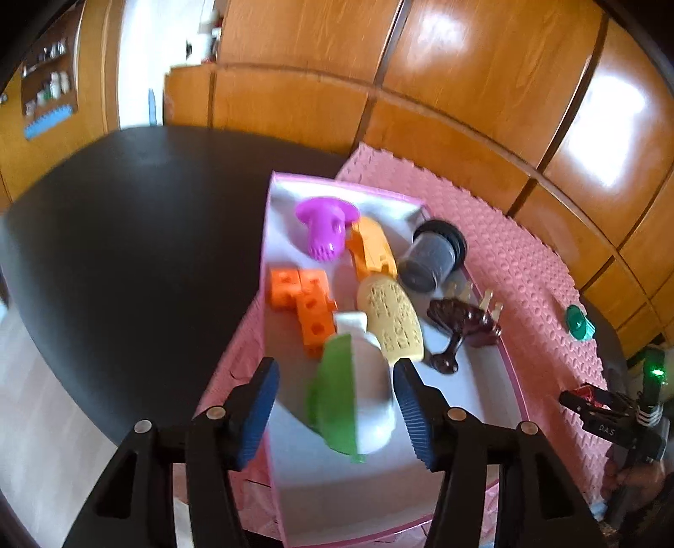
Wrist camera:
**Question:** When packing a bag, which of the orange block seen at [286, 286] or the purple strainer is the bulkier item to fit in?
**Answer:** the purple strainer

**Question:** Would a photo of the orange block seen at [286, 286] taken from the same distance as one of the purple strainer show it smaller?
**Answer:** yes

